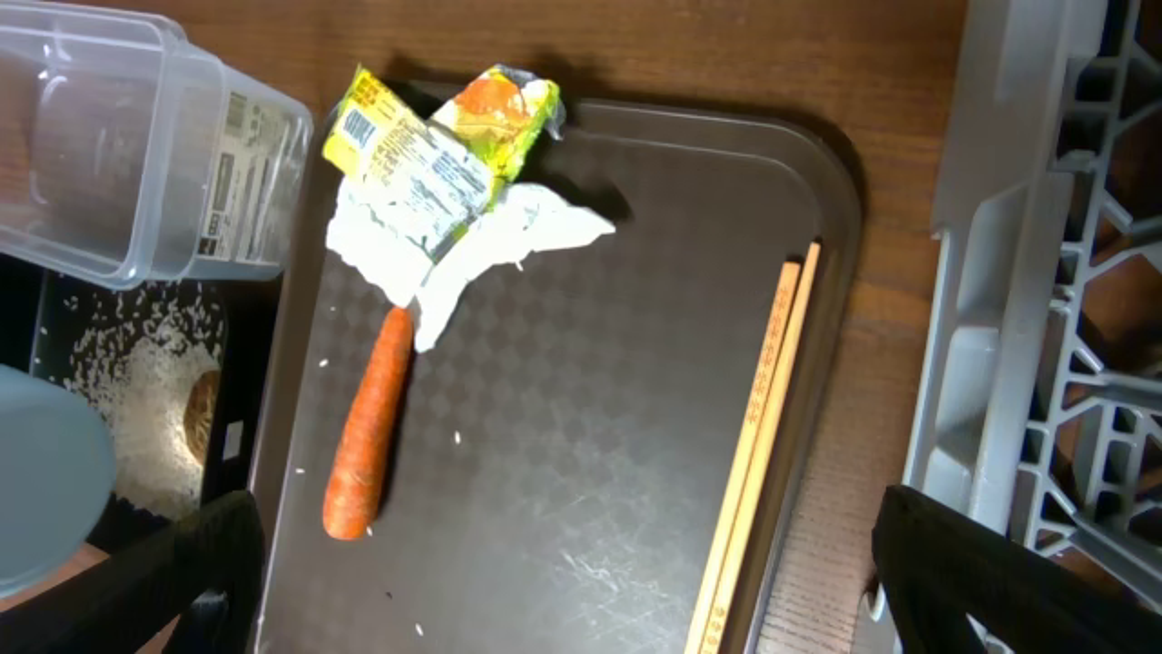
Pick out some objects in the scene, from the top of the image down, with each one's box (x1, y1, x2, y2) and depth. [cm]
- gray plastic crate: [904, 0, 1162, 610]; 14.8 cm
- clear plastic container: [0, 2, 312, 289]; 42.3 cm
- dark gray tray: [251, 102, 859, 654]; 29.7 cm
- white crumpled tissue: [327, 178, 615, 352]; 28.5 cm
- wooden chopstick: [686, 243, 819, 654]; 26.5 cm
- orange carrot: [323, 307, 412, 540]; 31.6 cm
- light blue cup: [0, 365, 116, 598]; 28.1 cm

